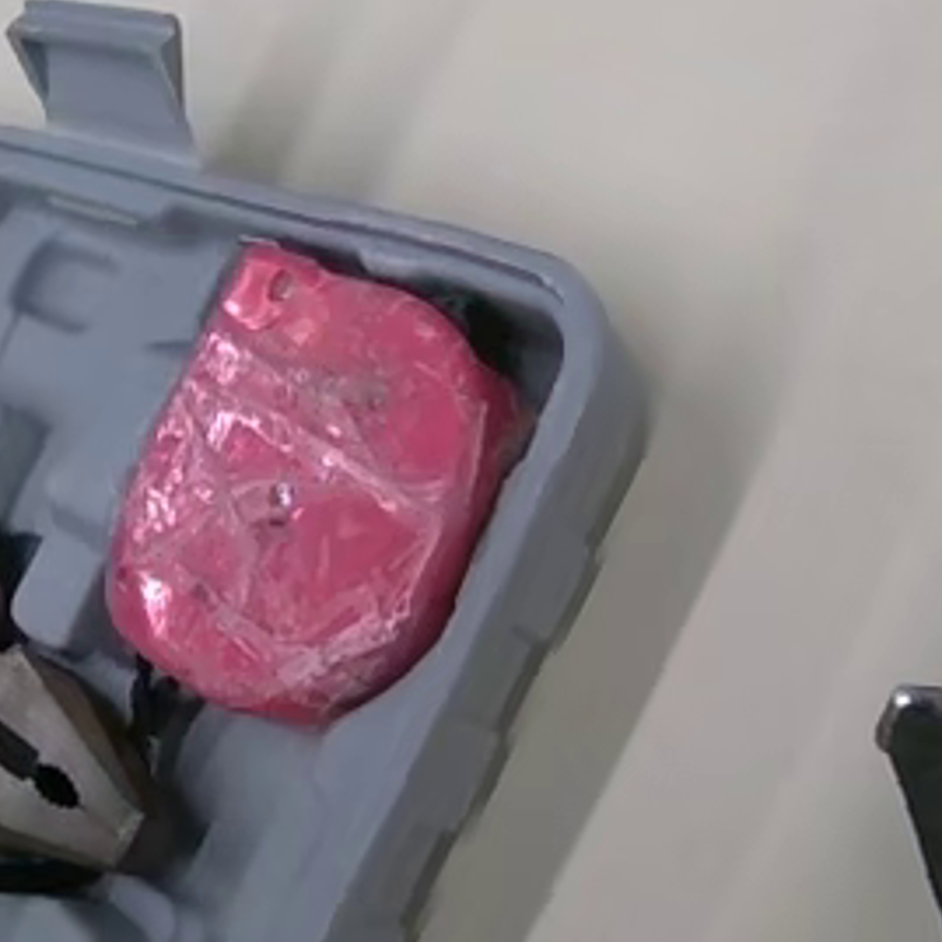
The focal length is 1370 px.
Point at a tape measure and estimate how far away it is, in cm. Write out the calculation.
Location: (302, 492)
Endpoints: (224, 707), (396, 289)
Size in the image = √((396 - 224)² + (707 - 289)²) = 452 px
Actual size ≈ 5.9 cm
Depth = focal length × actual size / size in the image = 1370 × 5.9 / 452 = 17.9 cm
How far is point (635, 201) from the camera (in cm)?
18.7
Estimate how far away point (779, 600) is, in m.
0.16
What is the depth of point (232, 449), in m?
0.19
